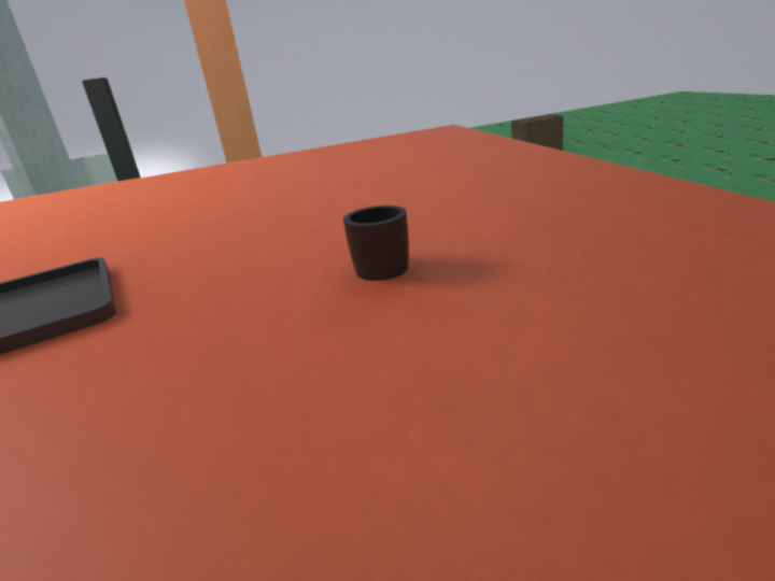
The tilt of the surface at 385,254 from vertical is 4°.
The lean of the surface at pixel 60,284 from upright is 90°.
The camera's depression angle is 25°.
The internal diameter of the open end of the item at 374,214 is 4 cm.
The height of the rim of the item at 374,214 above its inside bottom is 4 cm.
